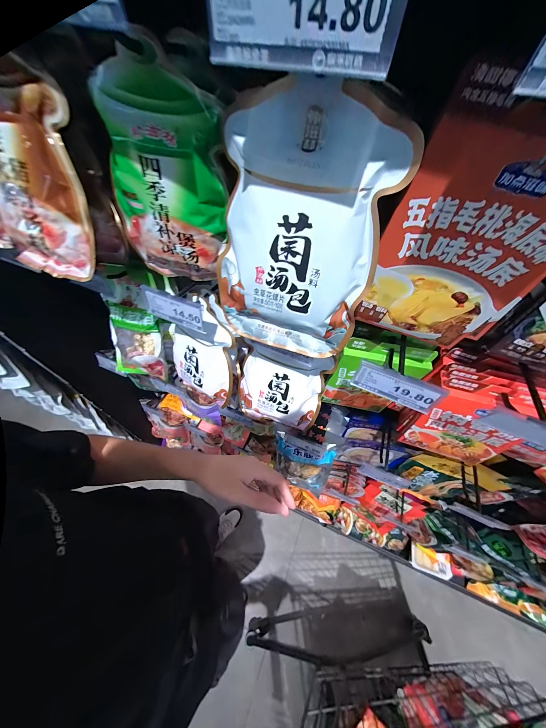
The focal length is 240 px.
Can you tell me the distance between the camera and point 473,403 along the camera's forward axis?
34.5 cm

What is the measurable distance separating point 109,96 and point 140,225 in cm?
10.9

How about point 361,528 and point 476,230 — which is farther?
point 361,528

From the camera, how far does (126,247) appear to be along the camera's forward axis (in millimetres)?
351

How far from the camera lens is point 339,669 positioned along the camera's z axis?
692 millimetres

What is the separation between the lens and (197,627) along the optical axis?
364mm

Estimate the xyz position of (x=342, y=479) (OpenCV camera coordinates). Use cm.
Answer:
(25.1, 41.5, 85.7)

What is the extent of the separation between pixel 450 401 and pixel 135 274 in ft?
1.90

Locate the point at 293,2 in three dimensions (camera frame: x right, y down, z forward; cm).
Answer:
(1.0, -17.2, 11.3)

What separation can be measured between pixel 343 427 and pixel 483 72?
2.007ft

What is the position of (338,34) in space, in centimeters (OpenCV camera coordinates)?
(3.2, -15.9, 11.5)

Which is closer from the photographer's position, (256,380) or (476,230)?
(476,230)

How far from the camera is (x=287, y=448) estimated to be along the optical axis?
64.8 centimetres

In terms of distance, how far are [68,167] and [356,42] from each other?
32.0 cm

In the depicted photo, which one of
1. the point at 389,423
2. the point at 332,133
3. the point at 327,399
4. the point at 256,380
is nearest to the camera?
the point at 332,133

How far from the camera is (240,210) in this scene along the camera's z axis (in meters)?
0.23

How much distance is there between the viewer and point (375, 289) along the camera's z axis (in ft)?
0.88

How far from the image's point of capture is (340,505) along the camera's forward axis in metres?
1.06

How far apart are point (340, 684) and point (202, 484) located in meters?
0.84

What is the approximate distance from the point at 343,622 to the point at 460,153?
60.61 inches

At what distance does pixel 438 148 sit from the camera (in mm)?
163

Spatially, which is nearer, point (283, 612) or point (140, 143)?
point (140, 143)

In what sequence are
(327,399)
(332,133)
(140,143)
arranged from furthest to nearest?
(327,399) > (140,143) > (332,133)
